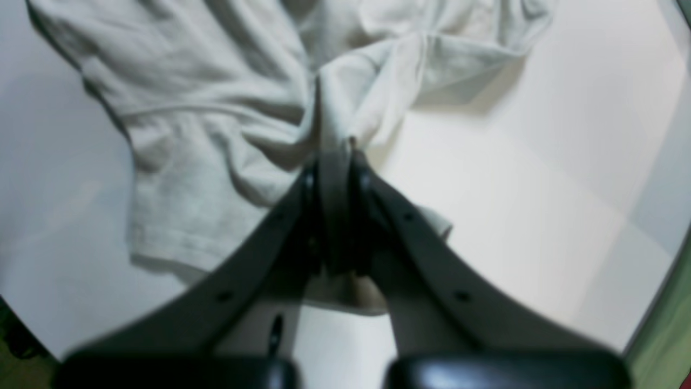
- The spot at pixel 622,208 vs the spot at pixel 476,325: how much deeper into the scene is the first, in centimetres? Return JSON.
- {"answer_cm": 22.8}
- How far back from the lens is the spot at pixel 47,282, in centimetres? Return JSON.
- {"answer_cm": 13.6}
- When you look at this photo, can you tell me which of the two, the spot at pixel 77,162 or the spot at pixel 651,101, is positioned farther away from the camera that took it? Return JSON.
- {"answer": "spot at pixel 651,101"}
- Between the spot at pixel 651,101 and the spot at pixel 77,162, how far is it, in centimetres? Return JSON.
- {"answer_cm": 48.6}
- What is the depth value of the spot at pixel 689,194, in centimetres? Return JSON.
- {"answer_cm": 32.0}
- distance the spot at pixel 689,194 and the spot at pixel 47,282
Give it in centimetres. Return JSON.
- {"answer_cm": 55.2}
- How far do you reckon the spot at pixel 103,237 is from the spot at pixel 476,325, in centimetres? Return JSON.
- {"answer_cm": 16.6}
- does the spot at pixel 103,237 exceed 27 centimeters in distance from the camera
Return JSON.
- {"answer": false}
